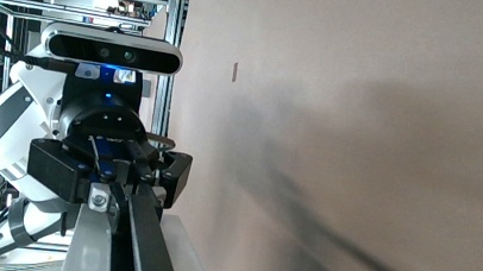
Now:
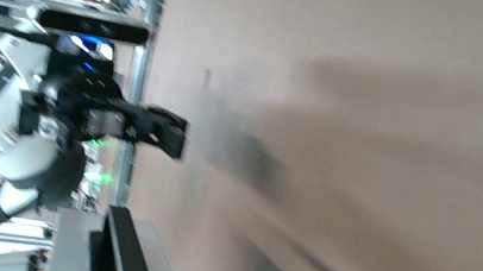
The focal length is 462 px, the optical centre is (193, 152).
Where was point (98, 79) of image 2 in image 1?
moved
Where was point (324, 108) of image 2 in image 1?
[362, 84]
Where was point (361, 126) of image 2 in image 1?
[406, 97]
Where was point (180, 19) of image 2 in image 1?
[205, 17]
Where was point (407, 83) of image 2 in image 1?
[459, 42]
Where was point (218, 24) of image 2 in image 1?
[244, 15]
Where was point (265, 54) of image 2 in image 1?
[295, 37]
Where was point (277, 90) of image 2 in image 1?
[310, 73]
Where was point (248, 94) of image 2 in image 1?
[278, 81]
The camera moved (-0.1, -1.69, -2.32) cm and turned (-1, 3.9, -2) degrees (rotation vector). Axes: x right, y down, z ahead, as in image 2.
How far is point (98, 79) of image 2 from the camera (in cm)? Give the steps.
Same point in image 1: it moved, so can't triangulate
Depth by eye ≈ 43.1 cm
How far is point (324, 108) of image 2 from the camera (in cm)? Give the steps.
Same point in image 1: (362, 84)
Lens distortion: small
Corrected for the turn = (362, 84) rotated by (1, -3.9, 2) degrees = (330, 83)
Disparity in y = 83 − 108 = -25 px
Pixels from centre = 83 − 152 = -69 px
Depth = (focal length × move down − pixels from centre × move ahead) ÷ disparity = (462 × (-1.69) − (-69) × (-2.32)) ÷ (-25) = (-780.78 − 160.08) ÷ (-25) = -940.86 ÷ (-25) = 37.6 cm
